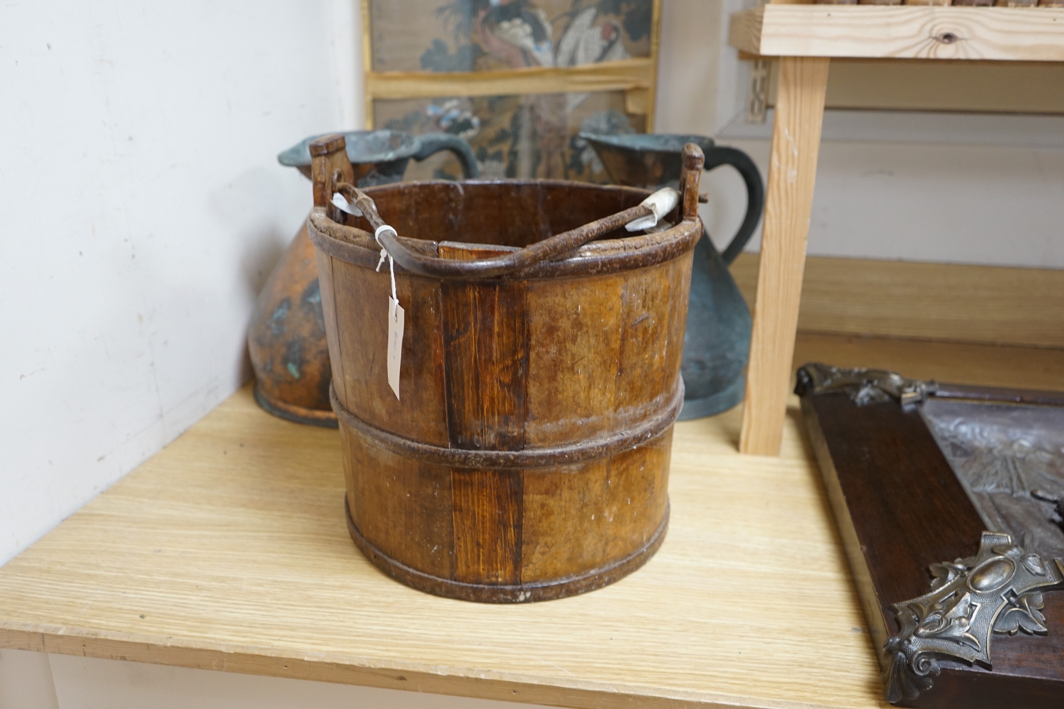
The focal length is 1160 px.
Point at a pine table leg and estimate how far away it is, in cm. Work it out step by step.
Position in the image: (784, 251)
Edges: (759, 452), (806, 60)
Size in the image = √((806 - 759)² + (452 - 60)²) = 395 px
Physical size ≈ 38.3 cm
Depth = focal length × physical size / size in the image = 1160 × 38.3 / 395 = 112.5 cm
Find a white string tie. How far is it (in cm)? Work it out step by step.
Position in the image: (386, 255)
Edges: (381, 224), (396, 302)
Size in the image = √((396 - 381)² + (302 - 224)²) = 79 px
Physical size ≈ 5.8 cm
Depth = focal length × physical size / size in the image = 1160 × 5.8 / 79 = 85.2 cm
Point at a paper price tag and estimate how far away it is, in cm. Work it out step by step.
Position in the image: (395, 342)
Edges: (395, 299), (396, 398)
Size in the image = √((396 - 395)² + (398 - 299)²) = 99 px
Physical size ≈ 7.4 cm
Depth = focal length × physical size / size in the image = 1160 × 7.4 / 99 = 86.7 cm
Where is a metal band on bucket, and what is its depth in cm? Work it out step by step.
Position in the image: (514, 457)
Edges: (342, 422), (674, 422)
Size in the image = 674 - 342 = 332 px
Physical size ≈ 26.2 cm
Depth = focal length × physical size / size in the image = 1160 × 26.2 / 332 = 91.5 cm
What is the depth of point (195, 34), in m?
1.208
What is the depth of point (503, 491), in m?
0.914
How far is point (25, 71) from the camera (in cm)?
98.7
